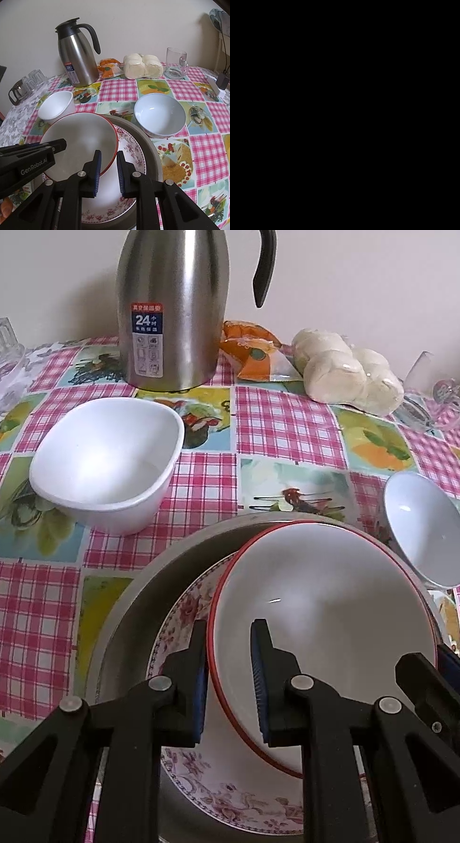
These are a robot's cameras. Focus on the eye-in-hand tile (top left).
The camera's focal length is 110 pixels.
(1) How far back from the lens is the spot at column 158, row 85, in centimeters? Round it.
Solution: Maybe 35 centimeters.
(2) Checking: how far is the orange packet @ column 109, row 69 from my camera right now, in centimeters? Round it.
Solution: 40 centimeters from the camera.
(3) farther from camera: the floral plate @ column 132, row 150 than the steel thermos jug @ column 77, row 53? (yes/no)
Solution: No
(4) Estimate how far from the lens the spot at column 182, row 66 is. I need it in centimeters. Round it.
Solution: I'd estimate 32 centimeters.
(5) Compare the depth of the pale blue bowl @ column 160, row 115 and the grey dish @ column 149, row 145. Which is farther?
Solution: The pale blue bowl is farther.
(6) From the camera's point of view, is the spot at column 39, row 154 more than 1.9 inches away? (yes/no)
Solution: Yes
